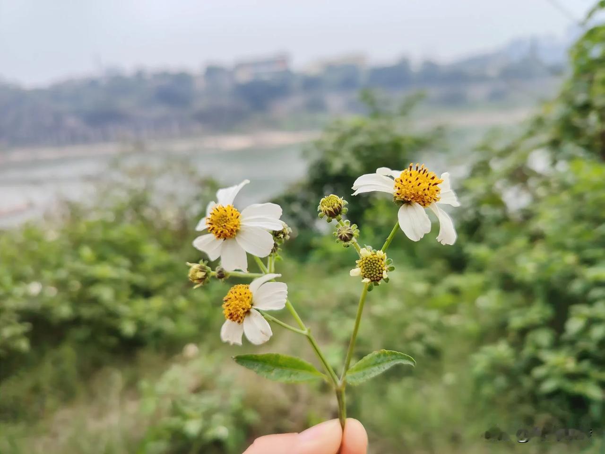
Could you tell me whether the yellow disc floret at column 417, row 186 would fit into a gap 28 mm wide?
yep
How long is the white flower at column 414, row 199 please? Tell me briefly.
Around 27 mm long.
distance camera the green stem at column 354, row 333
Tell me briefly.
121 mm, roughly.
Judging by the image, how wide do you think the plant stem at column 305, row 334 is? Tell me briefly.
My estimate is 2 mm.
